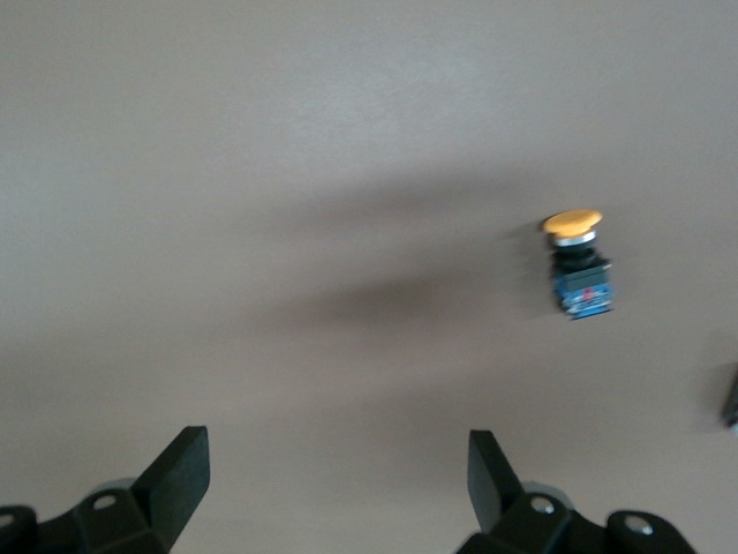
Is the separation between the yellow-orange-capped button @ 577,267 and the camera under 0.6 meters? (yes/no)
yes

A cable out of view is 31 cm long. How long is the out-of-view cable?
31 cm

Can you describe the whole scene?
Two black gripper fingers reach in from the bottom of the view over a plain, greyish surface with soft shadows. A push button with a yellow-orange cap and a blue base lies to the right of centre. Part of another dark object is cut off at the right edge.

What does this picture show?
A push button with a yellow-orange cap and a blue base lies on a plain grey surface, with two black gripper fingers at the bottom of the view.

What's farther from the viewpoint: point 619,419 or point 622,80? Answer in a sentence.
Point 619,419 lies farther out.

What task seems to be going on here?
Possibly reaching for a push button

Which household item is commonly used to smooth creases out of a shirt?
An iron

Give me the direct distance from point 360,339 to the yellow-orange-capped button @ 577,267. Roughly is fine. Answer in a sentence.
The distance is about 0.19 meters.

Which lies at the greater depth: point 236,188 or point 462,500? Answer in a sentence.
Point 462,500 is farther.

